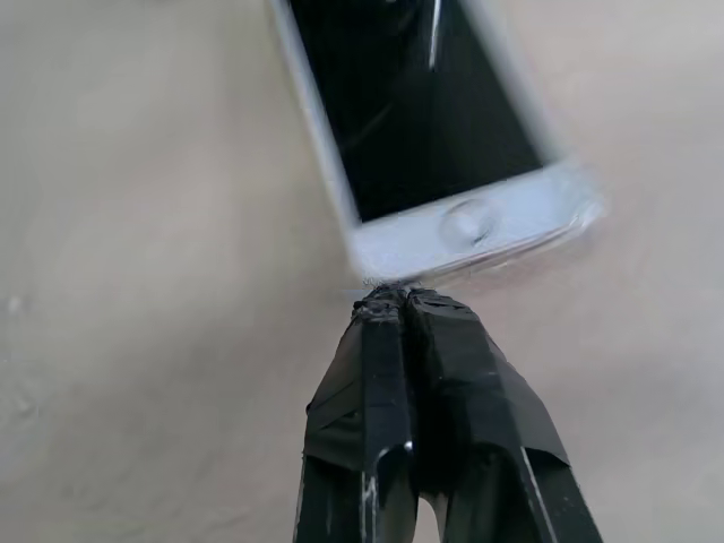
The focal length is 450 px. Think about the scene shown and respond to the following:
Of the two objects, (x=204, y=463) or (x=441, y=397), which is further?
(x=204, y=463)

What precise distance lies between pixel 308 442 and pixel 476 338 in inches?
1.24

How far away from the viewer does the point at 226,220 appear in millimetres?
119

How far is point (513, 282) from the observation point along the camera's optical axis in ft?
0.350

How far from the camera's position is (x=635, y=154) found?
111 mm

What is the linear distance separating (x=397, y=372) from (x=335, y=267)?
1.94 inches

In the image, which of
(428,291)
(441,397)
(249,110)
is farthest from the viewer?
(249,110)

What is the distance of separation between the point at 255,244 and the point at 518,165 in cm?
7.0

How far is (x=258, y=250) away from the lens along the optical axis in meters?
0.116

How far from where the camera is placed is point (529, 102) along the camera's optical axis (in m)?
0.114

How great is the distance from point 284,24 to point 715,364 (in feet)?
0.459

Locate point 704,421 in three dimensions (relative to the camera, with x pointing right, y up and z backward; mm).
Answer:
(76, -32, -96)

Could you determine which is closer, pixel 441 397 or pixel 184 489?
pixel 441 397

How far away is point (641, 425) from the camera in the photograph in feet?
0.316

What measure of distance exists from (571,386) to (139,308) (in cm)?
10.7

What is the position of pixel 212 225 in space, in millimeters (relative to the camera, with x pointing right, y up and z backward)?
(-38, 12, -119)

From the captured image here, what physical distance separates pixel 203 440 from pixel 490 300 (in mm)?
76

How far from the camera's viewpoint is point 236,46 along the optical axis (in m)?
0.131

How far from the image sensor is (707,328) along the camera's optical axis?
10.1 centimetres

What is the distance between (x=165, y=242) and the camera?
119 millimetres

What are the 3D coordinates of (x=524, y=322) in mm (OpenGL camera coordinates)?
(39, -12, -104)

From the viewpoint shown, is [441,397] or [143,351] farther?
[143,351]

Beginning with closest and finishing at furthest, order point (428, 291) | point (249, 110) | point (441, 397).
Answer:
point (441, 397) < point (428, 291) < point (249, 110)
